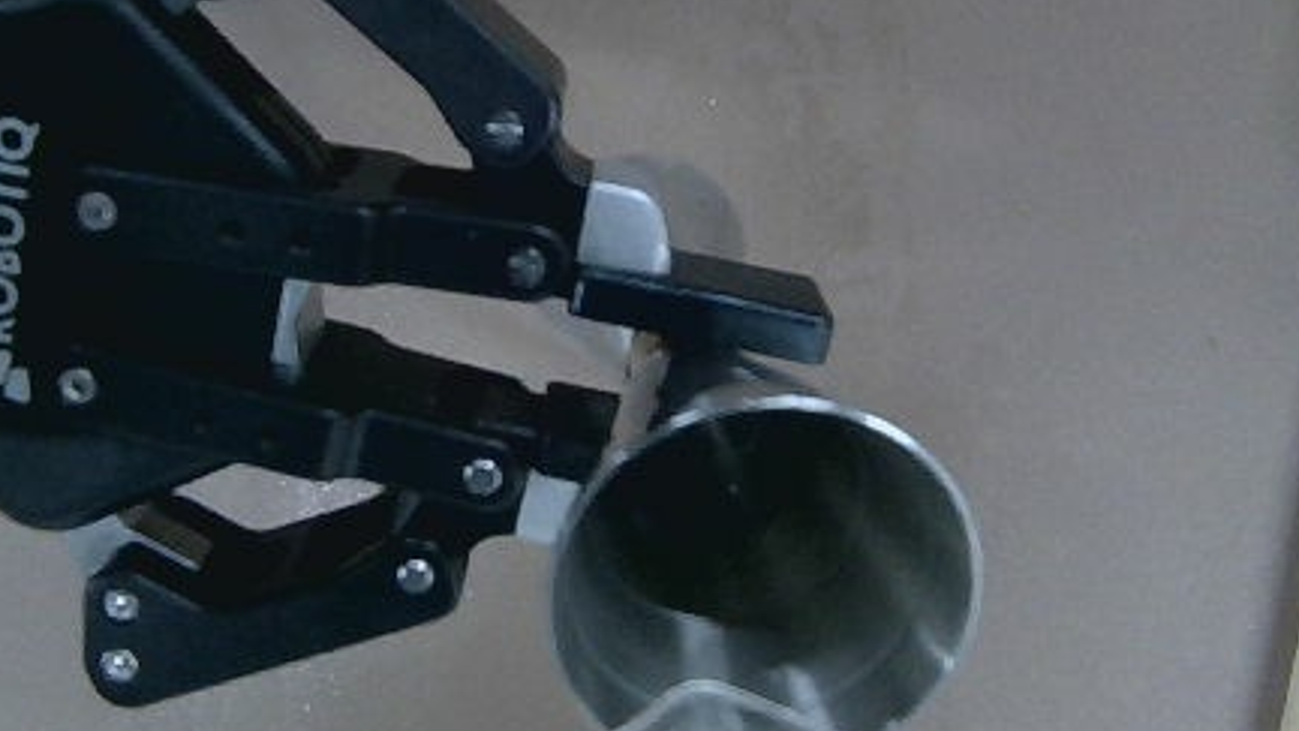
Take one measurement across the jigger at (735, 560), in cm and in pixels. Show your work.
Physical size ≈ 4.6 cm
Opposite edges: (553, 551), (979, 572)
Apparent size = sqrt((979 - 553)^2 + (572 - 551)^2) = 427 px
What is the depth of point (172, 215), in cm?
18.6
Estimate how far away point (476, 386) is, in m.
0.211
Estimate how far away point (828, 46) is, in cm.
37.9
